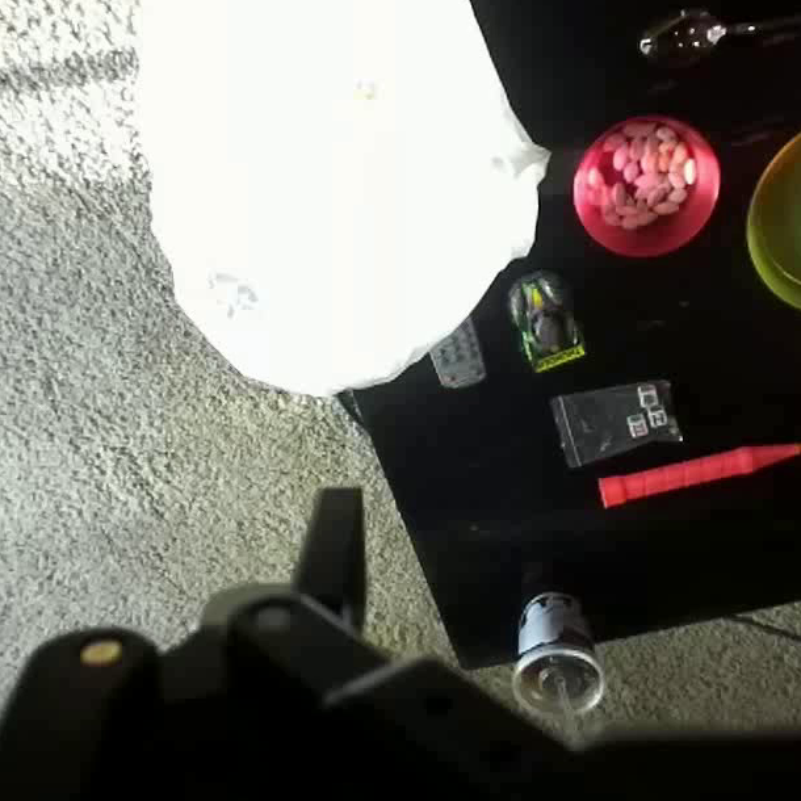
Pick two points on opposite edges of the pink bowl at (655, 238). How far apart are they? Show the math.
True span ≈ 12.1 cm
Edges: (601, 243), (692, 129)
Span in pixels = √((692 − 601)² + (243 − 129)²) = 146 px
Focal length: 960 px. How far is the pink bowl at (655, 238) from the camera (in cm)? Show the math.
Distance from the camera = focal length × true span ÷ span in pixels = 960 × 12.1 ÷ 146 = 79.6 cm
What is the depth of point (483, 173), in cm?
53.8
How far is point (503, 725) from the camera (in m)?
0.090
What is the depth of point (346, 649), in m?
0.109
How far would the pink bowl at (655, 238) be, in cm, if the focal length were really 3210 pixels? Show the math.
Distance from the camera = focal length × true span ÷ span in pixels = 3210 × 12.1 ÷ 146 = 266.0 cm
